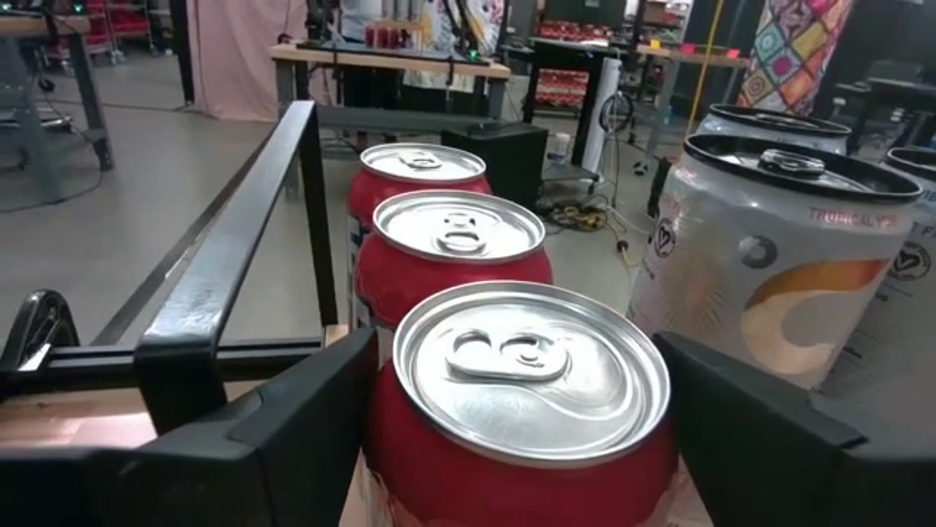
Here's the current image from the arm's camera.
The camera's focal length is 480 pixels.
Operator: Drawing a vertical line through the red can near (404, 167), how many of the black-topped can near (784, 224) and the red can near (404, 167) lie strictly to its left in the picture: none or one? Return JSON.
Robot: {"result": "none"}
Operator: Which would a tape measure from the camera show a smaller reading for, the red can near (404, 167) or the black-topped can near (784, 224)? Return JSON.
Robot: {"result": "the black-topped can"}
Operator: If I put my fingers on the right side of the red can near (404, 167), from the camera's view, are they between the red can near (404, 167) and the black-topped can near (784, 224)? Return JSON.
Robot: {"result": "yes"}
